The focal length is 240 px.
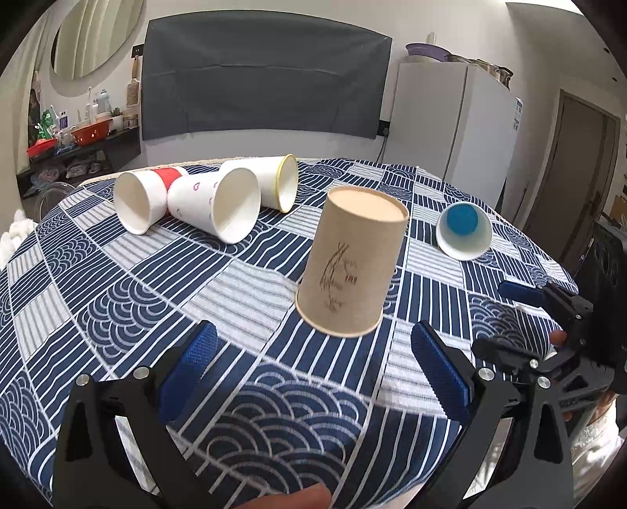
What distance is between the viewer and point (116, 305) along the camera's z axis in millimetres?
143

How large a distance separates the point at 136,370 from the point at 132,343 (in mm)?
89

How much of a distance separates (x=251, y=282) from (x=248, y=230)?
76mm

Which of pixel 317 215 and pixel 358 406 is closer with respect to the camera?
pixel 358 406

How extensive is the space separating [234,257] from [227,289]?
1.68 inches

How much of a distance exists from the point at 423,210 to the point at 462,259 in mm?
149

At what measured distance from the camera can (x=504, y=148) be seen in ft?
2.523

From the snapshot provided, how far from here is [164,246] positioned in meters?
0.214

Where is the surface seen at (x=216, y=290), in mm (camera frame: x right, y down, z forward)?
(-76, 27, 179)

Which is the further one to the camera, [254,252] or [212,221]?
[254,252]

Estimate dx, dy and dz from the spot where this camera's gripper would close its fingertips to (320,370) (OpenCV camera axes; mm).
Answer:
(5, 35, 6)

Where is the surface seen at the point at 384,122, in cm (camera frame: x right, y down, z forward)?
(38.3, -71.0, 111.0)

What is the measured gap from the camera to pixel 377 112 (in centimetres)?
105.7

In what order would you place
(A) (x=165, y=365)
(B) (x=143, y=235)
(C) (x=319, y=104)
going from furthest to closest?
1. (C) (x=319, y=104)
2. (B) (x=143, y=235)
3. (A) (x=165, y=365)

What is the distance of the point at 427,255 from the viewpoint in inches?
10.42

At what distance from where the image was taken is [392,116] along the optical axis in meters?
1.081

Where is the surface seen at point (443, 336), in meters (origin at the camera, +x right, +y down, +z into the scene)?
(0.105, 0.065, 0.167)

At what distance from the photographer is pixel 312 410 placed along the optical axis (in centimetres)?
11.4

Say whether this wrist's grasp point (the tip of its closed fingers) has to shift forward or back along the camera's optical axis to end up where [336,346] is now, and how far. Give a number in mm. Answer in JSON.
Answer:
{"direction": "forward", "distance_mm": 23}

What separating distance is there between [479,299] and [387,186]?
1.042 ft

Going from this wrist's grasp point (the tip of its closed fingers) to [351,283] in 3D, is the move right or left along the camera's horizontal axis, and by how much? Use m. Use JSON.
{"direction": "right", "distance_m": 0.023}

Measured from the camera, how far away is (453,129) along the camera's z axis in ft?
2.419

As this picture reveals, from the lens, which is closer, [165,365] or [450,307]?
[165,365]

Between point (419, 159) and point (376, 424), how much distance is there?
110.7 centimetres

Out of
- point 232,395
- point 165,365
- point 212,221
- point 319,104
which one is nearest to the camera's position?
point 165,365

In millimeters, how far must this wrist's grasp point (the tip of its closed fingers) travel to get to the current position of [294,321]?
39

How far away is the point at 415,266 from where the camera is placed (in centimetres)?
24.3
